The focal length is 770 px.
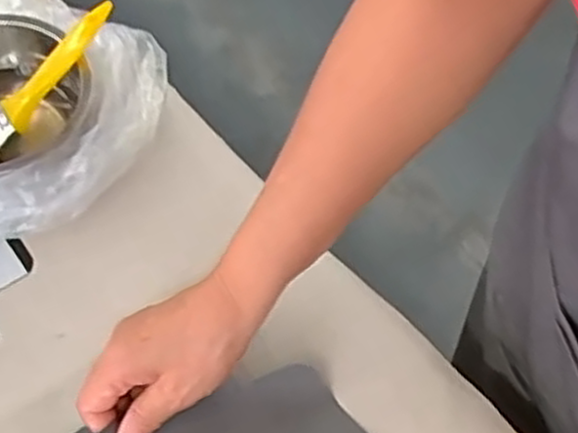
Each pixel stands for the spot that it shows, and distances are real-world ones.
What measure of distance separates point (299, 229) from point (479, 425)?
193 mm

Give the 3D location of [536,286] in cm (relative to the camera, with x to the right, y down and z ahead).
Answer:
(16.5, 4.8, 52.1)

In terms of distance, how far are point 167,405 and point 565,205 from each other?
0.811 ft

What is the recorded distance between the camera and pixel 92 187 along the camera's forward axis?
55.6cm

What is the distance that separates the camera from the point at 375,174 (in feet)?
1.44

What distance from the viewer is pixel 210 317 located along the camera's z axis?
0.44 m

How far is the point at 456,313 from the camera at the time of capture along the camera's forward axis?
131.9 centimetres

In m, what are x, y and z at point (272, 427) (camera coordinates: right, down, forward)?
(-0.010, 0.138, 0.487)

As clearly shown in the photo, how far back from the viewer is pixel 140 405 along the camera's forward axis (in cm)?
45.4

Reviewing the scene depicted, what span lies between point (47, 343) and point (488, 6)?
35.2 centimetres

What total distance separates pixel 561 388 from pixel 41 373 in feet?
1.17

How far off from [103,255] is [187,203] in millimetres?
82

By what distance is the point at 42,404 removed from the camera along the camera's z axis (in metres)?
0.51

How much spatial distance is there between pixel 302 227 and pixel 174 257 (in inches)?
8.07

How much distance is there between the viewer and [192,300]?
1.469 feet

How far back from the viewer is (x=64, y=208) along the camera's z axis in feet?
1.80

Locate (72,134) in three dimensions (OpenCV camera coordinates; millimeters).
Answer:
(-152, -56, 547)

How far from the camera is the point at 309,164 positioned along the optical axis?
42.4 cm
